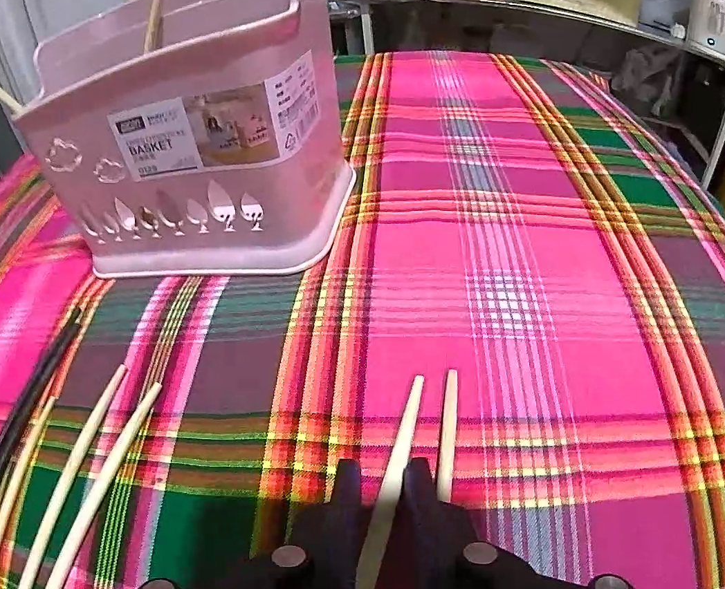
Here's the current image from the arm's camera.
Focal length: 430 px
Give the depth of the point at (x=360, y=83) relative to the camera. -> about 37.3 cm
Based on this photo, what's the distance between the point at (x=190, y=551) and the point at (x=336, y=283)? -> about 11.8 cm
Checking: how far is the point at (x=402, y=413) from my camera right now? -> about 13.4 cm
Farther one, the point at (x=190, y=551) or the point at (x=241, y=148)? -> the point at (x=241, y=148)
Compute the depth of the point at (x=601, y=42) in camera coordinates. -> about 104.8 cm
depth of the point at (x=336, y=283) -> about 17.9 cm
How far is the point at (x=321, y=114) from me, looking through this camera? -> about 18.1 cm
